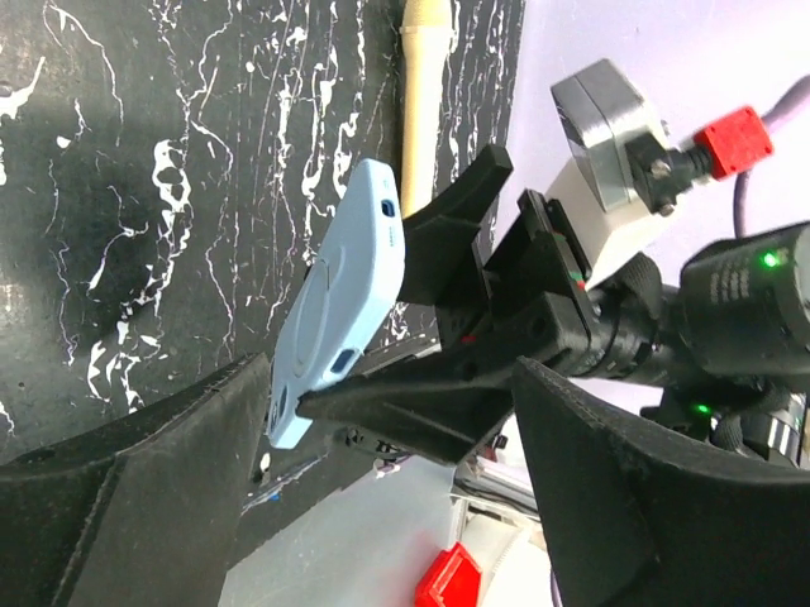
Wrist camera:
Depth-wise, along the approach, the phone near <352, 283> lies in front of the fingers by 0.042 meters.
